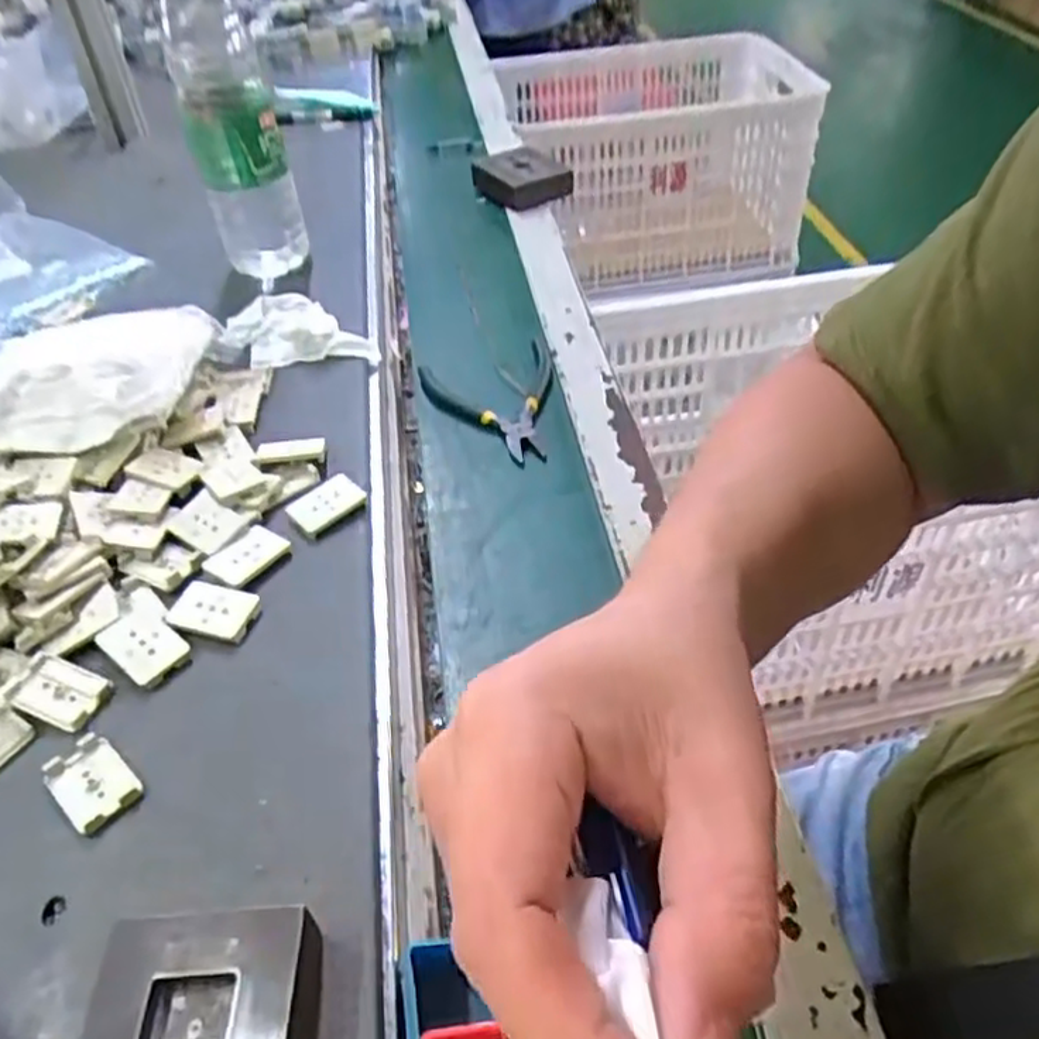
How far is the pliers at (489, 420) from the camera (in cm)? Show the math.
Opposite edges: (417, 372), (553, 372)
True size across the view: about 9.0 cm
Size in pixels = 553 - 417 = 136 px
Focal length: about 870 px
Distance = focal length * true size / size in pixels = 870 * 9.0 / 136 = 57.6 cm
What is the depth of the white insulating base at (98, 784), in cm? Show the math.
Opposite edges: (54, 757), (104, 826)
True size across the view: about 3.5 cm
Size in pixels = sqrt((104 - 54)^2 + (826 - 757)^2) = 85 px
Distance = focal length * true size / size in pixels = 870 * 3.5 / 85 = 35.8 cm
